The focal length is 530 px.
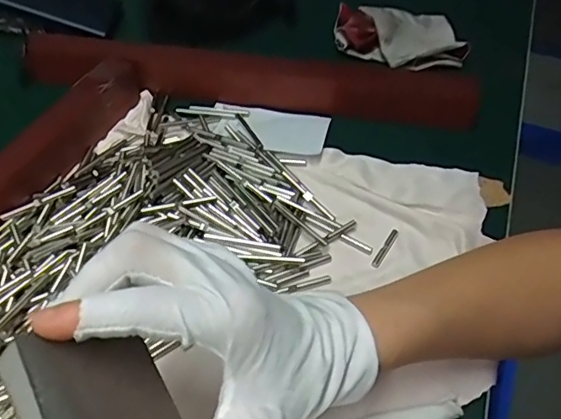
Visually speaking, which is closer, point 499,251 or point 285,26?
point 499,251

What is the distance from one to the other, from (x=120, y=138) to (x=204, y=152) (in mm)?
80

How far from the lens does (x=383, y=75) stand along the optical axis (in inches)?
18.34

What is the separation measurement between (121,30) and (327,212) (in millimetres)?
310

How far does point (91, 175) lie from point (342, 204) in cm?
19.2

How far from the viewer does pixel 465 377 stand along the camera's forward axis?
310 mm

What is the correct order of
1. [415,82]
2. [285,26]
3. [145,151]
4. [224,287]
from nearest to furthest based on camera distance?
1. [224,287]
2. [145,151]
3. [415,82]
4. [285,26]

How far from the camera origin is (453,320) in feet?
0.919

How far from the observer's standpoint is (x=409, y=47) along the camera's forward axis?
50.3cm

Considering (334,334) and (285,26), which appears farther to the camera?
(285,26)

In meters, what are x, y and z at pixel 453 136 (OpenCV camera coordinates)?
(0.155, -0.065, 0.475)

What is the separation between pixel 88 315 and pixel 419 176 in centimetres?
30.1

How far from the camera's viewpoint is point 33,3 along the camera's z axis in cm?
52.8

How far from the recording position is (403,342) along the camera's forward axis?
25.9cm

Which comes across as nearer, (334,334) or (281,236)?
(334,334)

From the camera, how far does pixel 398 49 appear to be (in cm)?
50.7

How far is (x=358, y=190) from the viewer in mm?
407

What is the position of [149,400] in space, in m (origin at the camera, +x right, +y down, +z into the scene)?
(-0.051, 0.075, 0.207)

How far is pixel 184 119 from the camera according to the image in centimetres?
45.7

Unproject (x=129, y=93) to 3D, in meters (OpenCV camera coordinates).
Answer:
(-0.132, -0.101, 0.461)

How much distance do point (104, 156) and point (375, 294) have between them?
25.6 centimetres

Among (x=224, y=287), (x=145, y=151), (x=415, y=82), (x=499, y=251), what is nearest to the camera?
(x=224, y=287)

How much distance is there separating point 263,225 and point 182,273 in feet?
0.556
